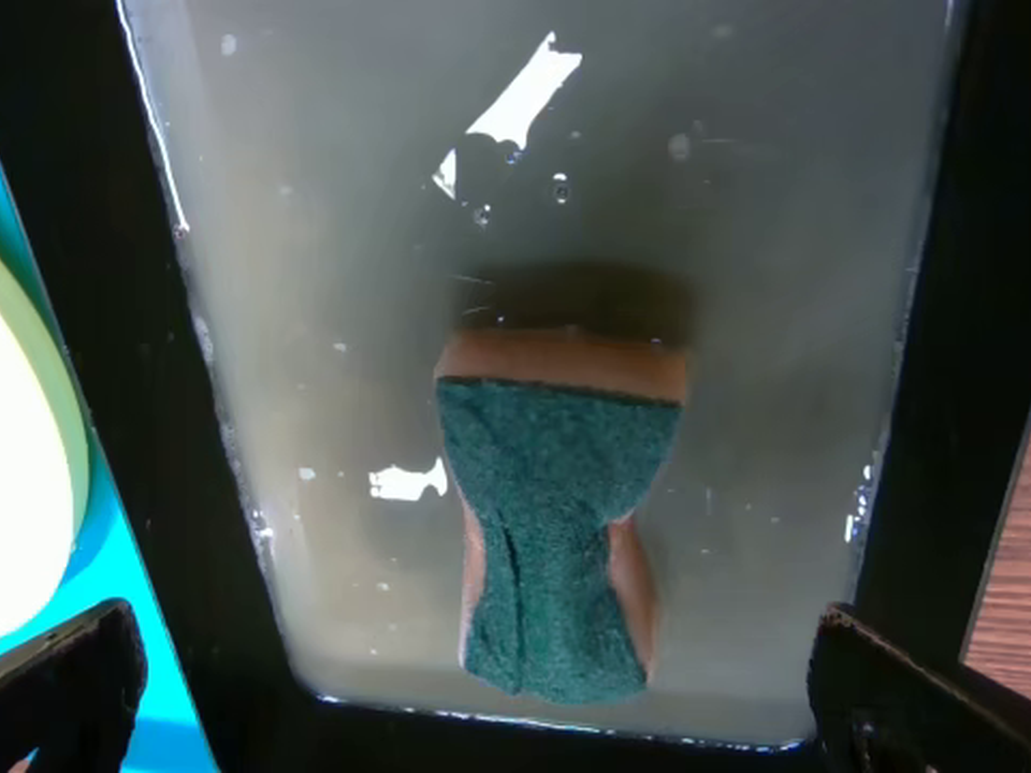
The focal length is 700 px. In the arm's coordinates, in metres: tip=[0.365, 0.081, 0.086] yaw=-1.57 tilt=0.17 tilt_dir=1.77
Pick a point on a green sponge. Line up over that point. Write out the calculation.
Green sponge: pixel (557, 449)
Where the gripper would land: (523, 418)
Error right in the picture ≈ 0.008 m
Error up in the picture ≈ -0.006 m
Picture right, in the arm's axes = (cos(yaw), sin(yaw)) = (cos(-1.57), sin(-1.57)) = (0.001, -1.000)
Picture up, in the arm's axes = (-sin(yaw), cos(yaw)) = (1.000, 0.001)
Move = error right × picture right + error up × picture up = 0.008 × (0.001, -1.000) + (-0.006) × (1.000, 0.001) = (-0.006, -0.008) m
Target = tip + move = (0.365, 0.081) + (-0.006, -0.008) = (0.359, 0.073) m
Length of the move = √((-0.006)² + (-0.008)²) = 0.010 m
Already lined up (within 0.02 m)? 0.010 < 0.02, so yes
